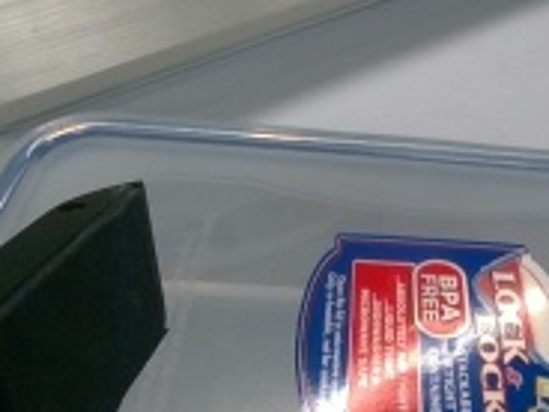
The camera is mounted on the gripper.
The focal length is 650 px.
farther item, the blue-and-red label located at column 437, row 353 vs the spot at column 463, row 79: the spot at column 463, row 79
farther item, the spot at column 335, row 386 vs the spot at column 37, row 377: the spot at column 335, row 386
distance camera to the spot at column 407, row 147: 0.258 meters
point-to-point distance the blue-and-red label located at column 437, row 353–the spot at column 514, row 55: 0.229 meters
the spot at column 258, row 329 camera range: 0.205 meters
